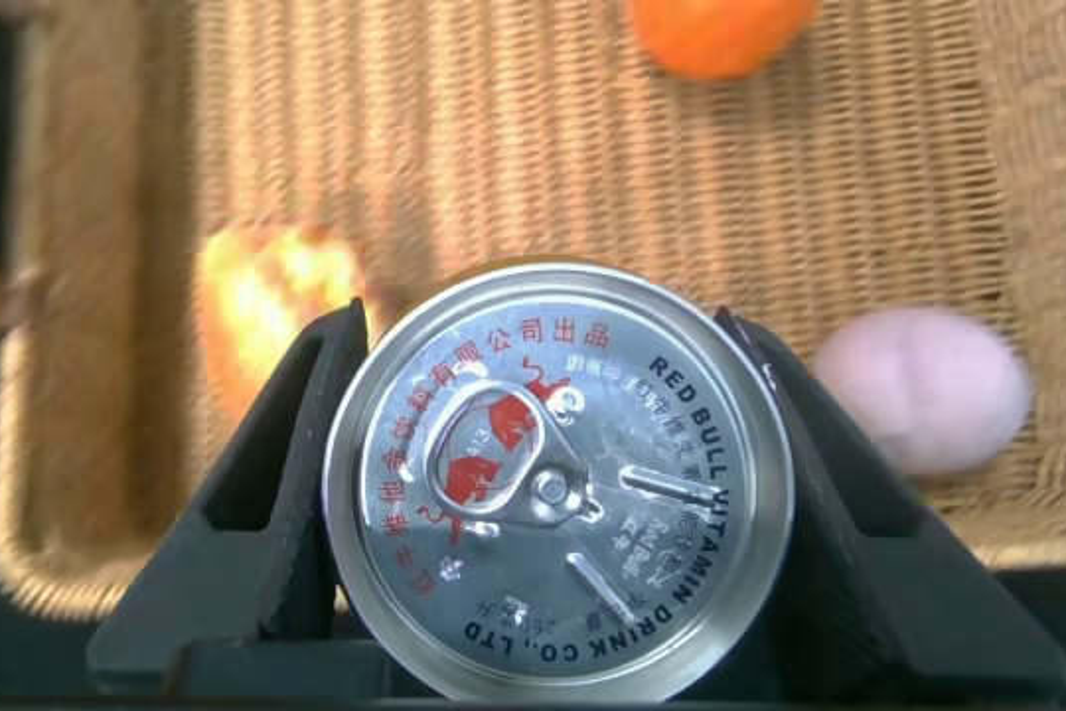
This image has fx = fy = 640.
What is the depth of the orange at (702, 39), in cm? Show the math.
Actual size ≈ 5.8 cm
Endpoints: (638, 39), (790, 39)
Apparent size = 790 - 638 = 152 px
Distance = focal length × actual size / apparent size = 640 × 5.8 / 152 = 24.4 cm
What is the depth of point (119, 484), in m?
0.245
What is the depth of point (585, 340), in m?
0.094
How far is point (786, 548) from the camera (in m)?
0.089
